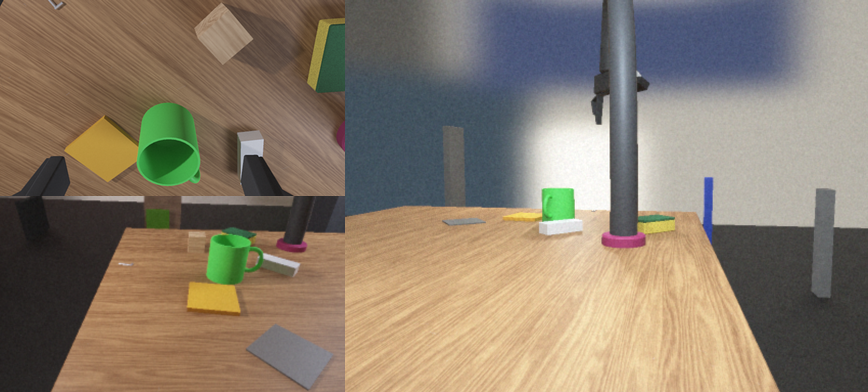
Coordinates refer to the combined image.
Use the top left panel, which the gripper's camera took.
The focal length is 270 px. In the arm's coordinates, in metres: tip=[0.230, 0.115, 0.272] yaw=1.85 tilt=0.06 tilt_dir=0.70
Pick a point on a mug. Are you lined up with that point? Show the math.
Mug: pixel (168, 153)
Spot straight below the gripper: (161, 28)
Error right in the picture ≈ 0.007 m
Error up in the picture ≈ -0.202 m
Picture right, in the arm's axes = (cos(yaw), sin(yaw)) = (cos(1.85), sin(1.85)) = (-0.276, 0.961)
Picture up, in the arm's axes = (-sin(yaw), cos(yaw)) = (-0.961, -0.276)
Move = error right * picture right + error up * picture up = 0.007 * (-0.276, 0.961) + (-0.202) * (-0.961, -0.276) = (0.192, 0.062) m
New position = tip + move = (0.230, 0.115) + (0.192, 0.062) = (0.422, 0.177) m
Length of the move = sqrt(0.192^2 + 0.062^2) = 0.202 m
Lined up (within 0.02 m)? 0.202 >= 0.02, so no
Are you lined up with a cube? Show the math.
Cube: pixel (222, 33)
Spot straight below the gripper: (161, 28)
Error right in the picture ≈ 0.075 m
Error up in the picture ≈ 0.005 m
Picture right, in the arm's axes = (cos(yaw), sin(yaw)) = (cos(1.85), sin(1.85)) = (-0.276, 0.961)
Picture up, in the arm's axes = (-sin(yaw), cos(yaw)) = (-0.961, -0.276)
Move = error right * picture right + error up * picture up = 0.075 * (-0.276, 0.961) + 0.005 * (-0.961, -0.276) = (-0.026, 0.071) m
New position = tip + move = (0.230, 0.115) + (-0.026, 0.071) = (0.204, 0.186) m
Length of the move = sqrt((-0.026)^2 + 0.071^2) = 0.076 m
Lined up (within 0.02 m)? 0.076 >= 0.02, so no
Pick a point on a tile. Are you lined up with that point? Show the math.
Tile: pixel (104, 149)
Spot straight below the gripper: (161, 28)
Error right in the picture ≈ -0.102 m
Error up in the picture ≈ -0.200 m
Picture right, in the arm's axes = (cos(yaw), sin(yaw)) = (cos(1.85), sin(1.85)) = (-0.276, 0.961)
Picture up, in the arm's axes = (-sin(yaw), cos(yaw)) = (-0.961, -0.276)
Move = error right * picture right + error up * picture up = -0.102 * (-0.276, 0.961) + (-0.200) * (-0.961, -0.276) = (0.220, -0.043) m
New position = tip + move = (0.230, 0.115) + (0.220, -0.043) = (0.450, 0.072) m
Length of the move = sqrt(0.220^2 + (-0.043)^2) = 0.224 m
Lined up (within 0.02 m)? 0.224 >= 0.02, so no
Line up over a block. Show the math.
Block: pixel (248, 147)
Spot straight below the gripper: (161, 28)
Error right in the picture ≈ 0.139 m
Error up in the picture ≈ -0.191 m
Picture right, in the arm's axes = (cos(yaw), sin(yaw)) = (cos(1.85), sin(1.85)) = (-0.276, 0.961)
Picture up, in the arm's axes = (-sin(yaw), cos(yaw)) = (-0.961, -0.276)
Move = error right * picture right + error up * picture up = 0.139 * (-0.276, 0.961) + (-0.191) * (-0.961, -0.276) = (0.145, 0.186) m
New position = tip + move = (0.230, 0.115) + (0.145, 0.186) = (0.375, 0.301) m
Length of the move = sqrt(0.145^2 + 0.186^2) = 0.236 m
Lined up already (within 0.02 m)? 0.236 >= 0.02, so no
